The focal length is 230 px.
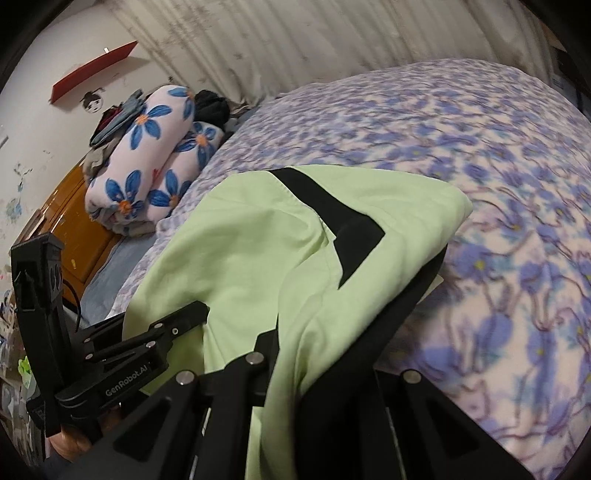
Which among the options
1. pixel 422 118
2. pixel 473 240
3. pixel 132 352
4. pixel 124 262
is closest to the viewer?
pixel 132 352

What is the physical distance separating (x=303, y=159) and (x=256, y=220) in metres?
0.35

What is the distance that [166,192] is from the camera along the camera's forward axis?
2.331 ft

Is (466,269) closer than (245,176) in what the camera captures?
Yes

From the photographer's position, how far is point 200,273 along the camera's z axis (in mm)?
187

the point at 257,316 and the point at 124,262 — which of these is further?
the point at 124,262

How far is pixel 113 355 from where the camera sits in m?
0.10

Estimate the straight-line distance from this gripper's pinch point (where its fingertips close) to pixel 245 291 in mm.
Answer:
72

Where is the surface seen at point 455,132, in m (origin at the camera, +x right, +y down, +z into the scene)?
(0.306, -0.235, 0.307)

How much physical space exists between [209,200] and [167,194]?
2.044 feet

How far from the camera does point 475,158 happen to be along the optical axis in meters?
0.26

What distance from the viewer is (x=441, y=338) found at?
0.531ft

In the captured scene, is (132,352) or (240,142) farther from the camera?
(240,142)

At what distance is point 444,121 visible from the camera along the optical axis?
341 millimetres

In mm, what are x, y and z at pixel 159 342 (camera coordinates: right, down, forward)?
(-89, 57, 119)

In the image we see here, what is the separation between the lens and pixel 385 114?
1.486 ft

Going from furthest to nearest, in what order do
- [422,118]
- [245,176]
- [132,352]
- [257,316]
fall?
[422,118] > [245,176] > [257,316] > [132,352]

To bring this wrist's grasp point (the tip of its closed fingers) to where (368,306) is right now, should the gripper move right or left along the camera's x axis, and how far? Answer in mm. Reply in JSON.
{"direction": "right", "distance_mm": 27}

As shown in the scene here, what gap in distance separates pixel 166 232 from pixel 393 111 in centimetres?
74.2

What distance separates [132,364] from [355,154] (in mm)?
460

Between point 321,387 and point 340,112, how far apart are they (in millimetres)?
673

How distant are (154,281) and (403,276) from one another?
18.7cm

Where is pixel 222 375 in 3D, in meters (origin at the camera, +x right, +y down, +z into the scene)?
(-0.027, 0.045, 0.073)

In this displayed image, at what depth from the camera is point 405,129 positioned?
0.38 m

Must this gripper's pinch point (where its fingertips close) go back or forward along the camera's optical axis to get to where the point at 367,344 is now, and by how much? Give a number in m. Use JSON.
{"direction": "back", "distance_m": 0.051}

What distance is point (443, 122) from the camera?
0.34 meters

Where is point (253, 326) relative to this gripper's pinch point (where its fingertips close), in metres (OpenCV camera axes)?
(-0.034, 0.019, 0.035)
